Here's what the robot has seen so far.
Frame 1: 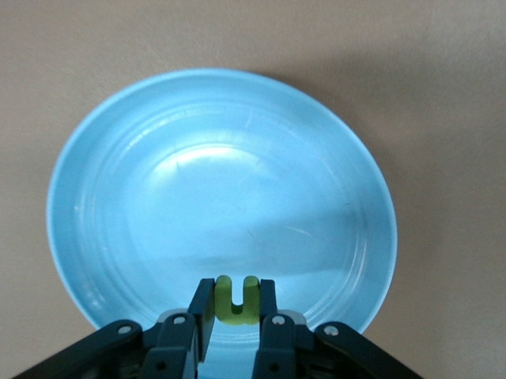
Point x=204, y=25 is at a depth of 0.161 meters.
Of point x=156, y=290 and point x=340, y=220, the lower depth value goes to point x=340, y=220.
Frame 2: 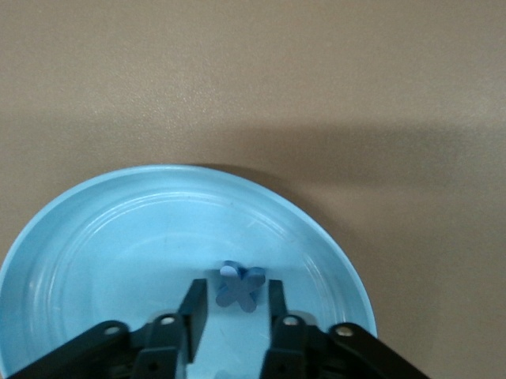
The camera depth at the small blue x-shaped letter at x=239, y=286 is 0.162 meters.
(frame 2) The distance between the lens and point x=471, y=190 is 0.157 meters.
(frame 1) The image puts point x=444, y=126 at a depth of 0.167 meters.
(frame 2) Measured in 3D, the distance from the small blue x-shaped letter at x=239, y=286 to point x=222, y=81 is 0.106 meters.
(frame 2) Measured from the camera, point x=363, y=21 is 0.144 meters away.
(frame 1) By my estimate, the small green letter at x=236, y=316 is 0.151 meters from the camera.
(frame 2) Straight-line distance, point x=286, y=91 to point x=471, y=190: 0.109 meters.
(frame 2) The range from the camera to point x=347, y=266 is 0.139 meters.
